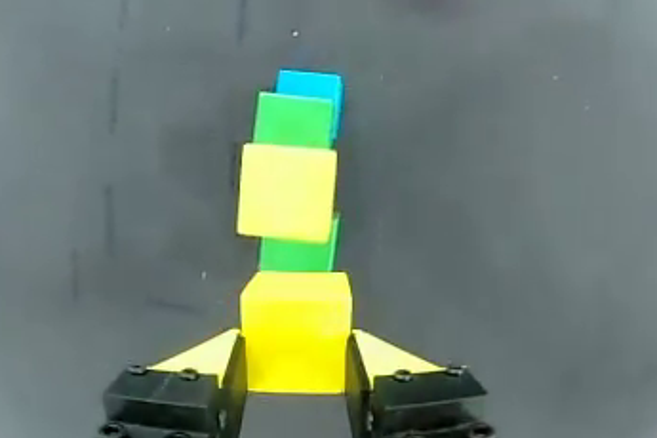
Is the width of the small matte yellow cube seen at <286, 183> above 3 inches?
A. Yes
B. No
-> B. No
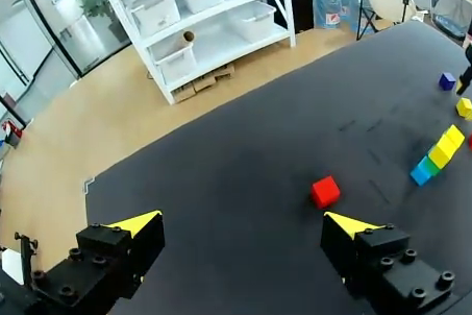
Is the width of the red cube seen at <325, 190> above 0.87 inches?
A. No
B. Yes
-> B. Yes
